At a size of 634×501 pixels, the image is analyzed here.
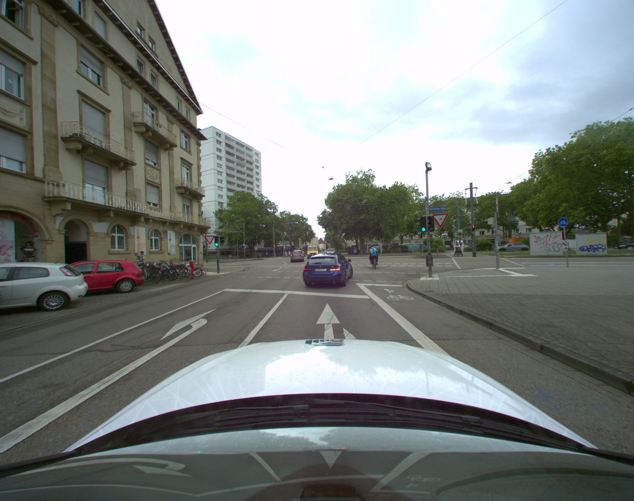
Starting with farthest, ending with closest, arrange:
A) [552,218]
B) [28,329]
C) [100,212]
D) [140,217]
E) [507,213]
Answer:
1. [507,213]
2. [552,218]
3. [140,217]
4. [100,212]
5. [28,329]

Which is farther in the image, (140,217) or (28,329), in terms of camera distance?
(140,217)

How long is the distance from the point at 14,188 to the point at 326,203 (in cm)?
4969

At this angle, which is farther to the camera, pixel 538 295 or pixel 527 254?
pixel 527 254

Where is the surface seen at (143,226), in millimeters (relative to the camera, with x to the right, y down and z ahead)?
(-14294, -1810, 19113)

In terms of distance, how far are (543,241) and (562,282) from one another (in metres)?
17.1

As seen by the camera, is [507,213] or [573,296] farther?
[507,213]

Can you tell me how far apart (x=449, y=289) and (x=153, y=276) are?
1488cm

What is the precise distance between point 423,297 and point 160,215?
22.7m

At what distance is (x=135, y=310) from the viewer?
24.1 ft

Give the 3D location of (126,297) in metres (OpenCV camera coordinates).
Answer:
(-7.87, 1.93, 9.60)

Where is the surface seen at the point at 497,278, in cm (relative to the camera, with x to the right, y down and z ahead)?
(746, 124, 1005)

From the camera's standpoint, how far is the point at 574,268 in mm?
12365

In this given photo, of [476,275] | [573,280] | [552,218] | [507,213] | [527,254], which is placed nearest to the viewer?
[573,280]

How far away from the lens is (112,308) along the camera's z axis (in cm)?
782

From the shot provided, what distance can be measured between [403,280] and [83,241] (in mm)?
19096

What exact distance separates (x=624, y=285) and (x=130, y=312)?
46.9ft

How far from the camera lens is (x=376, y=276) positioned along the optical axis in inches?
536

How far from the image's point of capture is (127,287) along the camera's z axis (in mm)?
10453

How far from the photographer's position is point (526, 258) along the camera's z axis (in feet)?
65.2

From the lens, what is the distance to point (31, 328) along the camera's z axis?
5.86m

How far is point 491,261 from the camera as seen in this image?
1959 centimetres

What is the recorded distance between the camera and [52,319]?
6.74 meters
